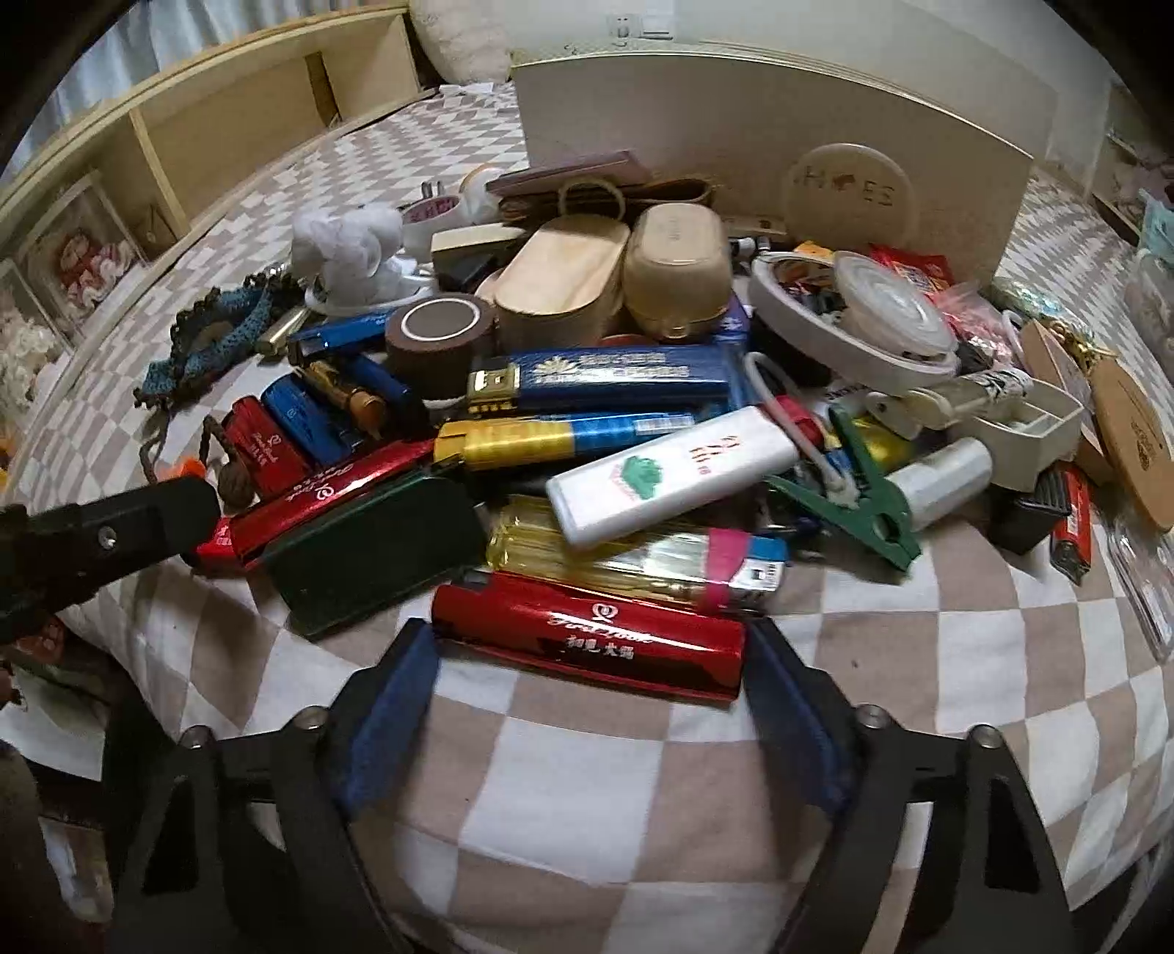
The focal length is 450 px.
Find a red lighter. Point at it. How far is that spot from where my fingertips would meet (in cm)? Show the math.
Where the fingertips would meet: pixel (595, 628), depth ≈ 12.9 cm
Red lighter: pixel (601, 637), depth ≈ 10.3 cm
Forward = object depth - fingertip depth = 10.3 - 12.9 = -2.6 cm
Right of the fingertips ≈ 0.1 cm
Down from the fingertips ≈ -0.5 cm
Straight-line distance = sqrt(forward^2 + right^2 + down^2) = sqrt((-2.6)^2 + 0.1^2 + (-0.5)^2) = 2.6 cm
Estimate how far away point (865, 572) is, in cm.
11.4
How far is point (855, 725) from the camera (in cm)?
6.7
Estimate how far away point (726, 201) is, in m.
0.21
